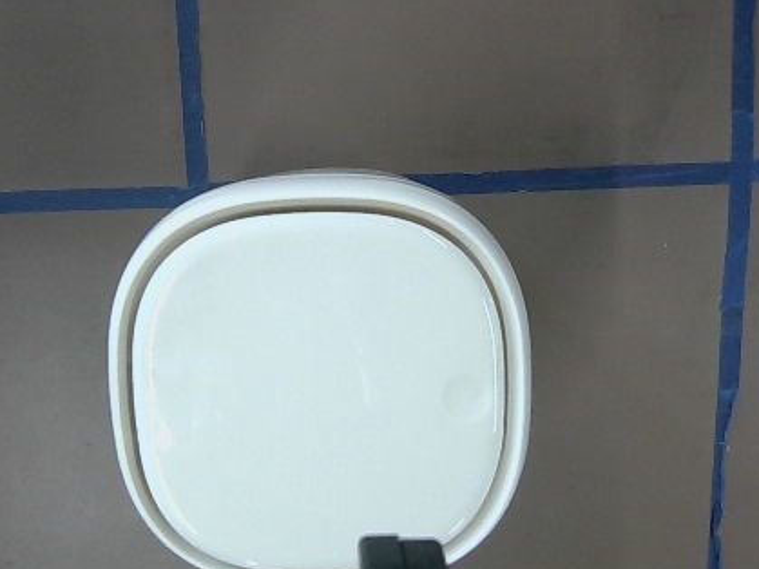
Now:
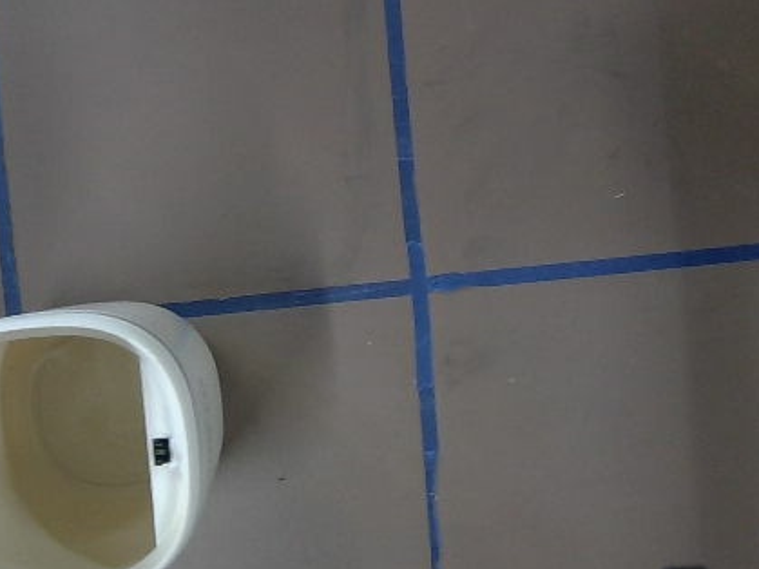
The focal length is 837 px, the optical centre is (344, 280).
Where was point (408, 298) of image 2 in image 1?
[725, 187]
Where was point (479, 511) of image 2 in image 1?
out of view
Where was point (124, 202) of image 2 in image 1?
[354, 32]
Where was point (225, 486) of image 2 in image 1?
hidden
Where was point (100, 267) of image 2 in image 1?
[316, 121]
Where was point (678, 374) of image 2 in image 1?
out of view
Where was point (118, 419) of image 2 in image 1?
hidden
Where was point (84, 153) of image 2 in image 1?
out of view
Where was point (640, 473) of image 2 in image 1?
out of view
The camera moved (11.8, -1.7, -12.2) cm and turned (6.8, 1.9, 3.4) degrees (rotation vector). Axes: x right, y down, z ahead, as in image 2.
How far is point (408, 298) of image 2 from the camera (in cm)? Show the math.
In image 1: (725, 187)
Lens distortion: small
With the camera's turn undone = (725, 187) rotated by (-6.8, -1.9, -3.4) degrees = (686, 266)
Shift in x = 686 - 408 = 278 px
Pixels from centre = 686 - 344 = 342 px
Depth = (focal length × move right - pixels from centre × move ahead) / shift = (837 × 11.8 - 342 × (-12.2)) / 278 = (9876.6 - (-4172.4)) / 278 = 14049 / 278 = 50.5 cm
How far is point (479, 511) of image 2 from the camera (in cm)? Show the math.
In image 1: out of view, so can't triangulate
Depth ≈ 51.7 cm
